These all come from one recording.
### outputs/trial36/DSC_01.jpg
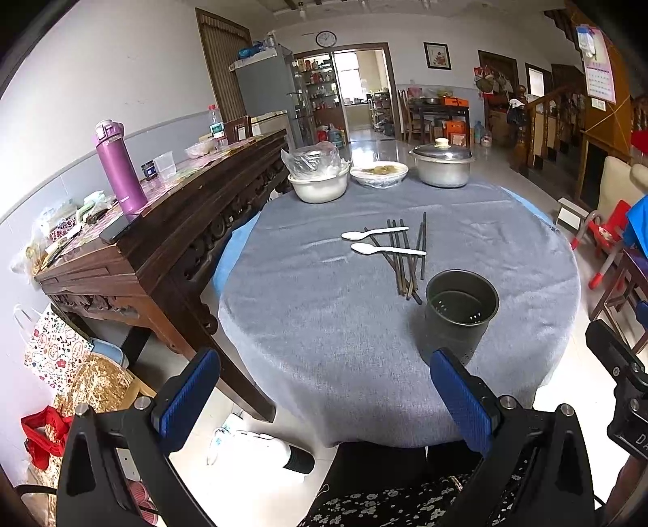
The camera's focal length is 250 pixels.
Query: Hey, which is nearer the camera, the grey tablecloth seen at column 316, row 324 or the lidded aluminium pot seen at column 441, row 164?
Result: grey tablecloth
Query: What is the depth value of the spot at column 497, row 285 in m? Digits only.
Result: 0.346
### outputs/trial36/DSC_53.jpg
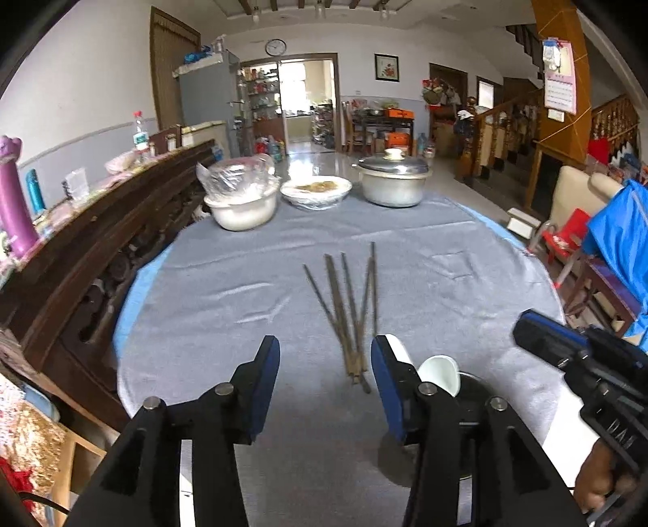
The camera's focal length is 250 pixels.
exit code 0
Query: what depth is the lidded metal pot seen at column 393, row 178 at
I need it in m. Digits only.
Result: 0.550
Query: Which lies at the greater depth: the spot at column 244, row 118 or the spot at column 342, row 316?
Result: spot at column 244, row 118
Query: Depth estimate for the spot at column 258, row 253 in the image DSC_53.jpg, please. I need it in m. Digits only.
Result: 0.468
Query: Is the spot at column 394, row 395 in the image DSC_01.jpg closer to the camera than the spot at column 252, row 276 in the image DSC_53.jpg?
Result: Yes
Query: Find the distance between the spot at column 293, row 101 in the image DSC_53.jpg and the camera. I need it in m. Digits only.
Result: 3.913
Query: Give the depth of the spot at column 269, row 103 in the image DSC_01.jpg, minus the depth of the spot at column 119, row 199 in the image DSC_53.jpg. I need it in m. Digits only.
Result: 2.106
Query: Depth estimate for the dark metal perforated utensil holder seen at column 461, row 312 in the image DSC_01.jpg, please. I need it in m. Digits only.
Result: 0.253
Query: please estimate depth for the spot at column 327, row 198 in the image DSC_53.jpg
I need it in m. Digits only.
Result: 0.608
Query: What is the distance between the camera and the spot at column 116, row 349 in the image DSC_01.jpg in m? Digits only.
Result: 0.661
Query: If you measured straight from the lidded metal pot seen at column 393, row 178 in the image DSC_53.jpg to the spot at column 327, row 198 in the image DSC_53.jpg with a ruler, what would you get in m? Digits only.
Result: 0.173
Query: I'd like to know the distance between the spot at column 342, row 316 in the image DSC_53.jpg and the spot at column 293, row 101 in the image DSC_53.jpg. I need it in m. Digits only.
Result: 5.029
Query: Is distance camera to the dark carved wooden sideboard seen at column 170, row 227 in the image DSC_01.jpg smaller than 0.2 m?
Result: No
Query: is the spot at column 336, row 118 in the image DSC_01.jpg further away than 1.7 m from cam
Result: Yes
